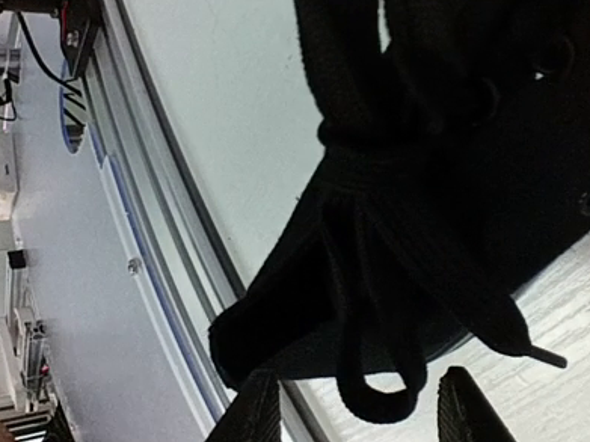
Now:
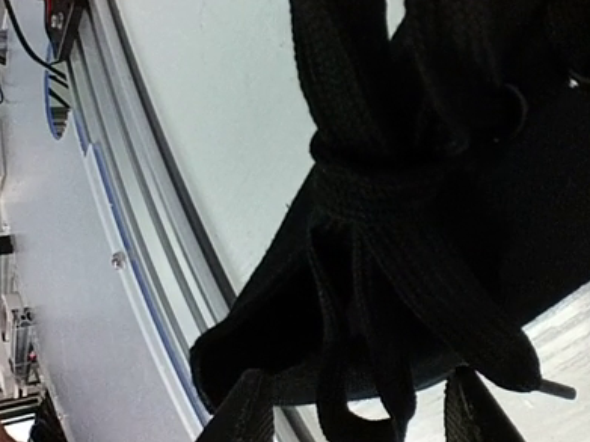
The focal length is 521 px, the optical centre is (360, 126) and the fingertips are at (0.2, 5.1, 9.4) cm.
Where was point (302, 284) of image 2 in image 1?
[311, 263]
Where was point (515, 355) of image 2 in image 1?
[505, 320]
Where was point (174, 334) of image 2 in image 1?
[188, 333]
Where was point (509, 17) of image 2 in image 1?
[482, 21]
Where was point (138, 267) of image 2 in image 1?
[153, 271]
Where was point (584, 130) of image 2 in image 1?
[548, 114]
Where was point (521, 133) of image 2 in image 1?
[494, 118]
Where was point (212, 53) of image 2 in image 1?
[224, 65]
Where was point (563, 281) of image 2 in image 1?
[540, 249]
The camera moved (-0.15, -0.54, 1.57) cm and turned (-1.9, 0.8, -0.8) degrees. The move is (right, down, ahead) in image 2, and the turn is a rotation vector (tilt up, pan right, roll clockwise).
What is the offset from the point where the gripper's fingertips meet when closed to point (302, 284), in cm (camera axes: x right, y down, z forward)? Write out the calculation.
Same point in image 1: (311, 263)
Lens distortion: small
Corrected for the turn = (311, 263) rotated by (1.9, -0.8, 0.8) degrees = (302, 244)
Shift in y = 244 - 284 = -40 px
Pixels from centre = 244 - 126 = 118 px
Depth = (focal length * move down - pixels from centre * move ahead) / shift = (521 * (-0.54) - 118 * 1.57) / (-40) = (-281.34 - 185.26) / (-40) = -466.6 / (-40) = 11.7 cm
Right of the camera ~ -1.3 cm
Down from the camera ~ 3.7 cm
From the fingertips = (right, down, depth) - fingertips = (-1.3, 3.7, 11.7) - (0.2, 5.1, 9.4) = (-1.5, -1.4, 2.3) cm
Would closing now pinch that exact spot? no
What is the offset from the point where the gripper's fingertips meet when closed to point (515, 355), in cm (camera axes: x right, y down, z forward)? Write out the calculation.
Same point in image 1: (505, 320)
Lens distortion: too large to triangulate
Depth by eye ~ 8.2 cm
Right of the camera ~ 2.7 cm
Down from the camera ~ 4.0 cm
From the fingertips = (right, down, depth) - fingertips = (2.7, 4.0, 8.2) - (0.2, 5.1, 9.4) = (2.5, -1.1, -1.2) cm
Would closing now pinch that exact spot? maybe
